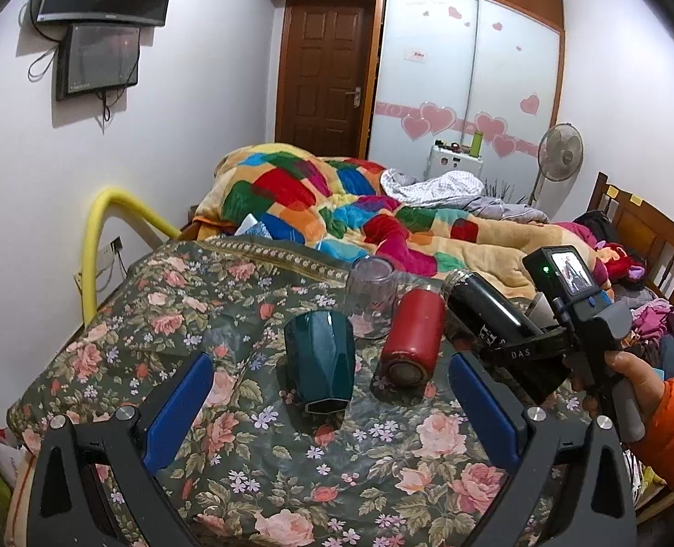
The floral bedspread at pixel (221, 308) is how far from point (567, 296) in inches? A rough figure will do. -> 17 inches.
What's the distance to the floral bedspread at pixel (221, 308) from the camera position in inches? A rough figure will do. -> 15 inches.
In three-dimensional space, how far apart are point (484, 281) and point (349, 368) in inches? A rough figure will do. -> 8 inches.
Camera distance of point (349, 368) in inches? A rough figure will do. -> 10 inches.
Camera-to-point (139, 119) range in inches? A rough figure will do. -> 37 inches.
